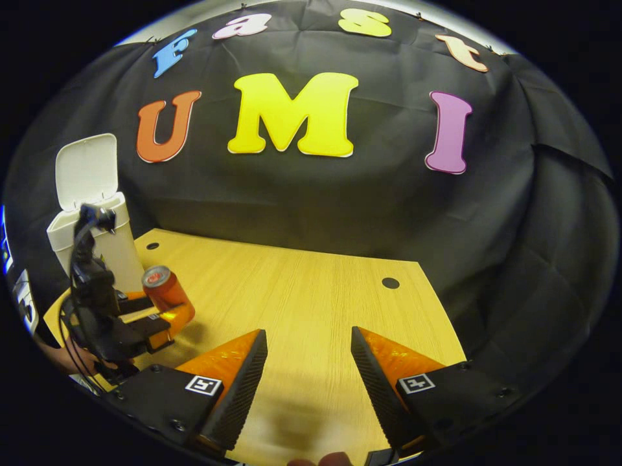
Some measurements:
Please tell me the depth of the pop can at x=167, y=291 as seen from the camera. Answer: The depth at the pop can at x=167, y=291 is 22.4 cm.
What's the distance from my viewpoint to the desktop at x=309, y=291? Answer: The z-distance from the camera to the desktop at x=309, y=291 is 52.3 cm.
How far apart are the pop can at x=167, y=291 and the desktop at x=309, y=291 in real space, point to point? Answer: The desktop at x=309, y=291 lies at a distance from the pop can at x=167, y=291 of about 36.6 cm.
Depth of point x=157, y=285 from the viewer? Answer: From the viewpoint of this photo, point x=157, y=285 is 21.4 cm away.
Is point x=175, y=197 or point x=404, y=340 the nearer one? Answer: Between point x=175, y=197 and point x=404, y=340, the one closer to the camera is point x=404, y=340.
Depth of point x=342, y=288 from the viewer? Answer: The camera sees point x=342, y=288 at a depth of 54.5 cm.
